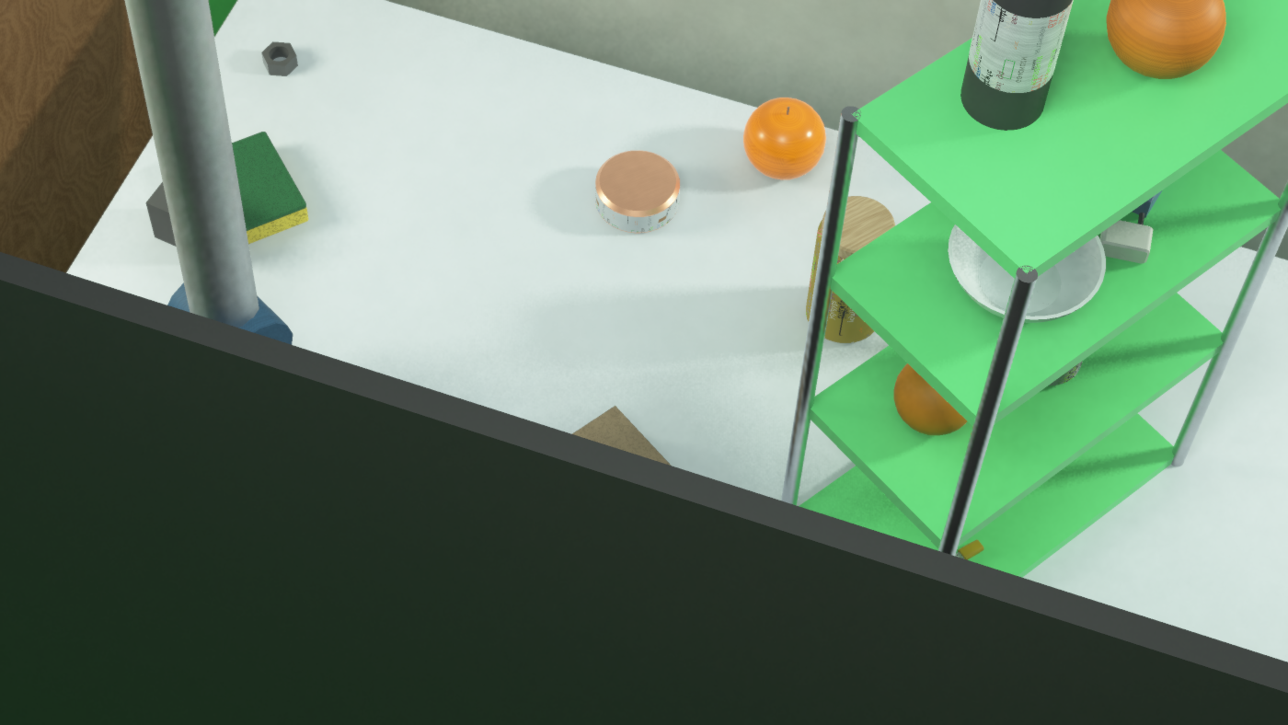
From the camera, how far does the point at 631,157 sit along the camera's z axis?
2236mm

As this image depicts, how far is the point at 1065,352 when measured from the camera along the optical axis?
66.32 inches

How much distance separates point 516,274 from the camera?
219.5 cm

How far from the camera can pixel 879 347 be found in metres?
2.158

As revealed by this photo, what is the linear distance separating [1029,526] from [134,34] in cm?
91.2

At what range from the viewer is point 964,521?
5.767 ft

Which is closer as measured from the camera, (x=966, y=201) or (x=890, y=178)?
(x=966, y=201)

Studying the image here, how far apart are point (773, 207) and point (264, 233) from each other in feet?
1.677

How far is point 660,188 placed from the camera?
2216mm

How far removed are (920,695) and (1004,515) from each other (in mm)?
598

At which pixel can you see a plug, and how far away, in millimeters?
(970,550), 2009 millimeters

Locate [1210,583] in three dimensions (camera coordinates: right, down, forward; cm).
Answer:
(51.6, 20.2, 202.2)

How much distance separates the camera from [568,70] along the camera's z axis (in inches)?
92.33

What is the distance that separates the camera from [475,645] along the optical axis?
64.72 inches

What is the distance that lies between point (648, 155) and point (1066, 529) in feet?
1.856

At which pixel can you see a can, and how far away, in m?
(637, 191), 2.212 m

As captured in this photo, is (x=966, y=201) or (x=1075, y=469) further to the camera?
(x=1075, y=469)

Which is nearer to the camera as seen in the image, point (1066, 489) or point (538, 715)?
point (538, 715)

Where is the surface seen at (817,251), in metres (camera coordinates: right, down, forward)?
(0.162, -0.104, 2.076)
